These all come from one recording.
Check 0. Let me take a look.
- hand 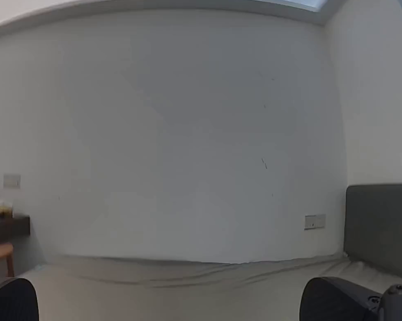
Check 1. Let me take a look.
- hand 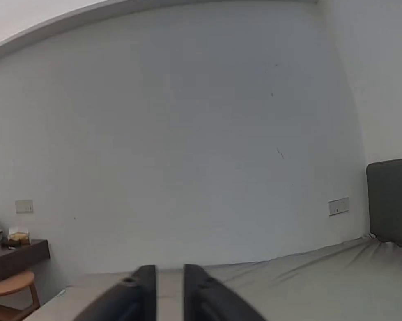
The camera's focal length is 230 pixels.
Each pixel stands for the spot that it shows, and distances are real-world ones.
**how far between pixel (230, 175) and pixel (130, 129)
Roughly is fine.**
0.7 m.

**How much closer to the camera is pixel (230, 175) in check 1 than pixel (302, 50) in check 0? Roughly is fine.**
0.2 m.

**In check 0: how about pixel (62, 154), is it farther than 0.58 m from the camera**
Yep.

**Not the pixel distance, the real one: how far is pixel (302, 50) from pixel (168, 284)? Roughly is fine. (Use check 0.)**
1.9 m.

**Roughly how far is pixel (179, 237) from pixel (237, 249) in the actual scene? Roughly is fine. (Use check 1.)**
0.4 m.

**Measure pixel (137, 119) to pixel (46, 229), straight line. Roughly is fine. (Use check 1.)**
1.0 m.

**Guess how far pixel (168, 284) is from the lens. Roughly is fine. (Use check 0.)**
1.1 m.

